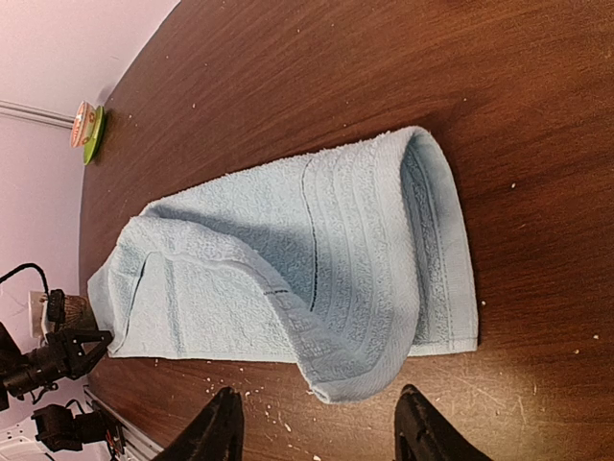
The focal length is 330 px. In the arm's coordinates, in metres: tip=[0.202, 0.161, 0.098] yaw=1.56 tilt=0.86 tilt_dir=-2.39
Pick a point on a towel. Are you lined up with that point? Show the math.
Towel: at (322, 261)
Spot straight below the gripper: (406, 358)
Offset right in the image ~ -0.061 m
Offset up in the image ~ 0.051 m
Image right, in the arm's axes = (cos(yaw), sin(yaw)) = (cos(1.56), sin(1.56)) = (0.011, 1.000)
Image up, in the arm's axes = (-sin(yaw), cos(yaw)) = (-1.000, 0.011)
Move = offset right * image right + offset up * image up = -0.061 * (0.011, 1.000) + 0.051 * (-1.000, 0.011) = (-0.052, -0.060) m
Target = tip + move = (0.202, 0.161) + (-0.052, -0.060) = (0.150, 0.101) m
Length of the move = sqrt((-0.052)**2 + (-0.060)**2) = 0.079 m
Lined up (within 0.02 m)? 0.079 >= 0.02, so no
